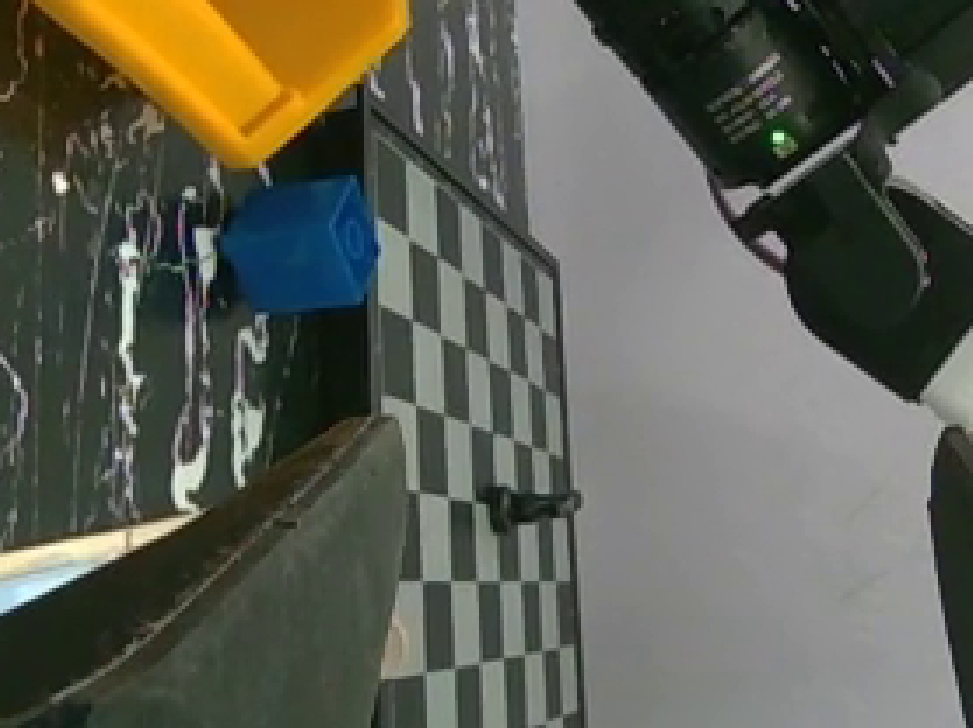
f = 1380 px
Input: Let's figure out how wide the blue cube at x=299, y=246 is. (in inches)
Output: For the blue cube at x=299, y=246, the width is 1.9in.
